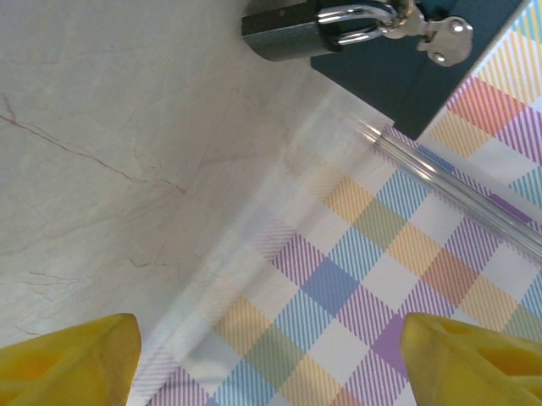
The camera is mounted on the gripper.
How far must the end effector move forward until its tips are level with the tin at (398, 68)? 0.080 metres
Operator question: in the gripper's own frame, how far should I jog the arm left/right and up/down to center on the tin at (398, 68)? 0.054 metres to the right, 0.063 metres up
